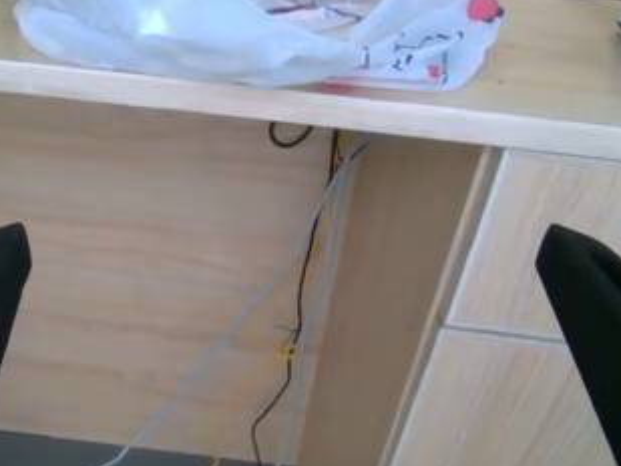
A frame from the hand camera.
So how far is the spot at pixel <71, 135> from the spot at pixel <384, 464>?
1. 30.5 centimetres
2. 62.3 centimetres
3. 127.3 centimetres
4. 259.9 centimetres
2.
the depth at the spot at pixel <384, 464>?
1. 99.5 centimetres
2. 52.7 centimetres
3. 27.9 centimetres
2.
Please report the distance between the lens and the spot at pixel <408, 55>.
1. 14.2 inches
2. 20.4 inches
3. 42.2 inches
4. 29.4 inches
1.
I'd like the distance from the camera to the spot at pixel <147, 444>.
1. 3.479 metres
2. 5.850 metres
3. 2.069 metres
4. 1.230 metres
4.
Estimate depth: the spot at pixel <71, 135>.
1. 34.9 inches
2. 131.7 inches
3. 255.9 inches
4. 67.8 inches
1.
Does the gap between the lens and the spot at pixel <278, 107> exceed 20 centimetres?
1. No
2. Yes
2.
